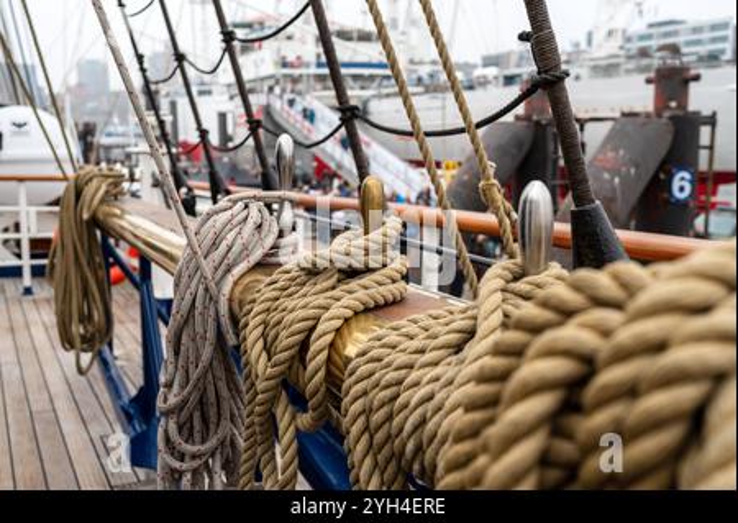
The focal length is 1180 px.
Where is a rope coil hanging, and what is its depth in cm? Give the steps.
Position in the image: (312, 327)
Edges: (243, 487), (387, 218)
Span in pixels = √((387 - 243)² + (487 - 218)²) = 305 px
Physical span ≈ 56.5 cm
Depth = focal length · physical span / span in pixels = 1180 · 56.5 / 305 = 218.6 cm
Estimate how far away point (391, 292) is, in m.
2.16
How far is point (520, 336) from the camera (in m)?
1.48
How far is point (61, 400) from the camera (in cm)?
507.2
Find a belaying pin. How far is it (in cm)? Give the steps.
Position in the image: (535, 227)
Edges: (535, 274), (537, 181)
Span in pixels = √((537 - 535)² + (274 - 181)²) = 93 px
Physical span ≈ 14.0 cm
Depth = focal length · physical span / span in pixels = 1180 · 14.0 / 93 = 177.6 cm
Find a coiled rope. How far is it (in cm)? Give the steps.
Position in the image: (207, 348)
Edges: (184, 486), (236, 200)
Span in pixels = √((236 - 184)² + (486 - 200)²) = 291 px
Physical span ≈ 66.8 cm
Depth = focal length · physical span / span in pixels = 1180 · 66.8 / 291 = 270.9 cm
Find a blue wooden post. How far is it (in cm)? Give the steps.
Position in the image: (151, 364)
Edges: (107, 238), (143, 468)
Span in pixels = √((143 - 107)² + (468 - 238)²) = 233 px
Physical span ≈ 85.1 cm
Depth = focal length · physical span / span in pixels = 1180 · 85.1 / 233 = 431.0 cm
